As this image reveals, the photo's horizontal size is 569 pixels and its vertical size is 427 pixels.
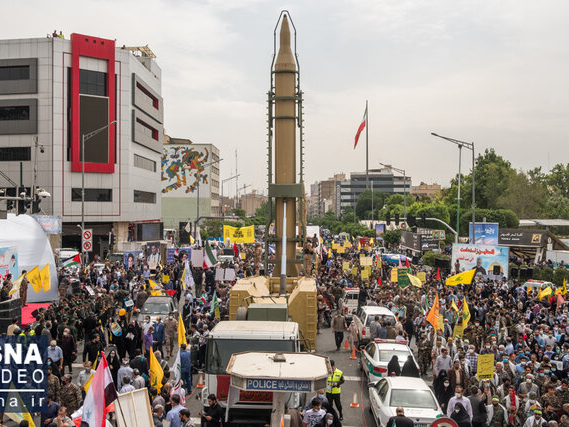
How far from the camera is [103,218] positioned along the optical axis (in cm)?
5506

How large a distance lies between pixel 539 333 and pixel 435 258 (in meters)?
21.3

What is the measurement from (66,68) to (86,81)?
195 cm

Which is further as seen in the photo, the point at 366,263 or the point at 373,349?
the point at 366,263

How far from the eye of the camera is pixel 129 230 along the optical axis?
192 feet

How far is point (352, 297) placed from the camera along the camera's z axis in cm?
2672

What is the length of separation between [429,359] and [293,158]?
9.06 meters

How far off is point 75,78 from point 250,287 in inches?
1606

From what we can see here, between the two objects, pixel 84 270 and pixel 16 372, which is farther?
pixel 84 270

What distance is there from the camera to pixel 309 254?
25.2 metres

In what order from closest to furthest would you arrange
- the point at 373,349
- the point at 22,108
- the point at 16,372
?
1. the point at 16,372
2. the point at 373,349
3. the point at 22,108

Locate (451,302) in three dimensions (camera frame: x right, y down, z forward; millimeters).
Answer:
(6280, 3348, 23090)

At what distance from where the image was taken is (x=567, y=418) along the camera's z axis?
10.8 metres

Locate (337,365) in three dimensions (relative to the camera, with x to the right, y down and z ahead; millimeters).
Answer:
(1658, 4758, 19165)

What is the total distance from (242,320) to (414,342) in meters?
10.4

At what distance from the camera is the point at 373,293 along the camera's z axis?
29.5 m

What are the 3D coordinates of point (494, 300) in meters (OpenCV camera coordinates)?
(8.20, 3.40, 24.01)

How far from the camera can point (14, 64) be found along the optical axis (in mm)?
51965

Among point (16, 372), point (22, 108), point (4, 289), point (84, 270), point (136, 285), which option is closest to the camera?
point (16, 372)

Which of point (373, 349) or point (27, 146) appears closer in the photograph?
point (373, 349)

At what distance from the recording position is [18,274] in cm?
2462

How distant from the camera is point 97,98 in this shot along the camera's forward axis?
53.4m

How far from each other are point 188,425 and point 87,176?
47364 mm
